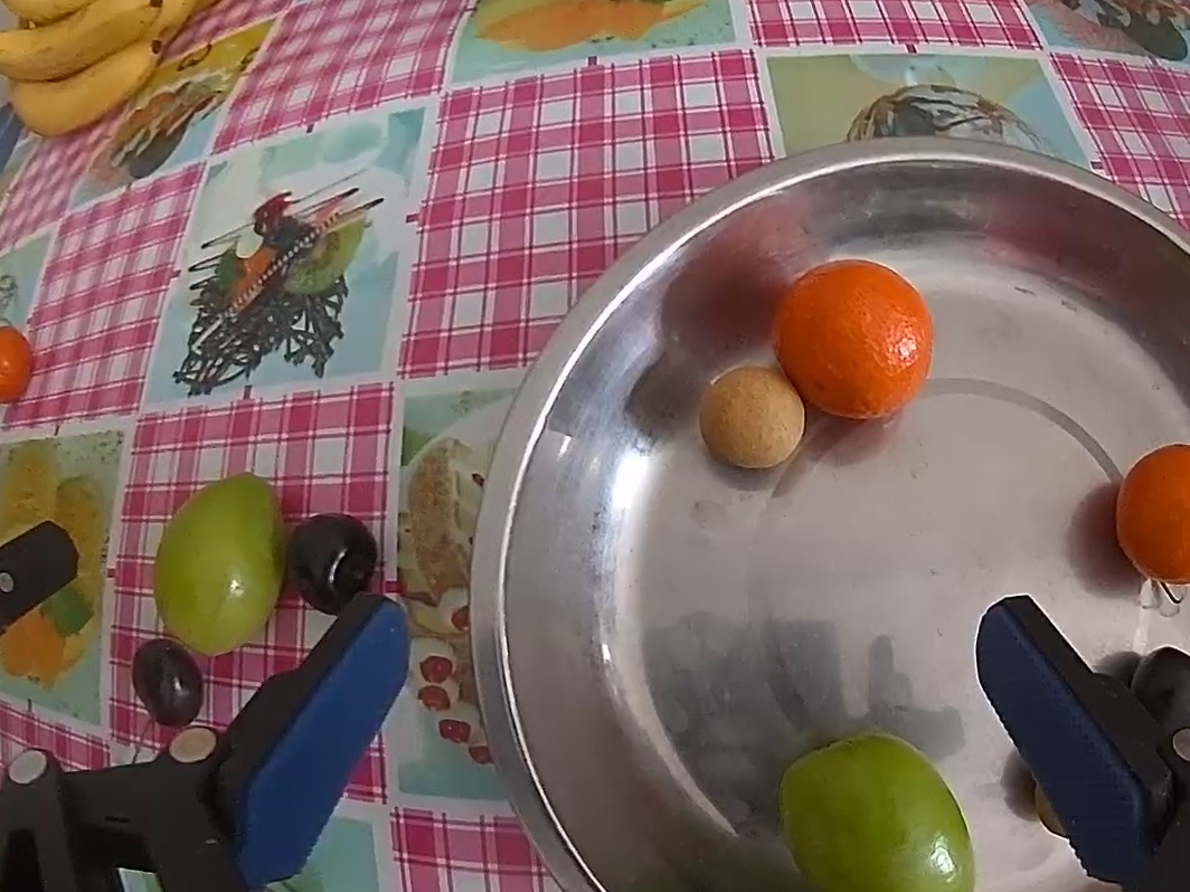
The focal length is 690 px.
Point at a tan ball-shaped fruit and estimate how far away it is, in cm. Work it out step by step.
Position in the image: (751, 417)
Edges: (697, 418), (805, 418)
Size in pixels = 805 - 697 = 108 px
Physical size ~ 2.6 cm
Depth = focal length * physical size / size in pixels = 690 * 2.6 / 108 = 16.6 cm
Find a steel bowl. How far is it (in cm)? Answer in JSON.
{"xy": [1066, 354], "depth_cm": 18.1}
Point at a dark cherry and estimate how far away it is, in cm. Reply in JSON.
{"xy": [1181, 689], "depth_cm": 12.4}
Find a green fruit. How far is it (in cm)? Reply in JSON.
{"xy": [877, 834], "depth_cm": 11.4}
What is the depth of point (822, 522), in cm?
17.2
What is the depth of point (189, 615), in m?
0.140
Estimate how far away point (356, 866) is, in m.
0.141
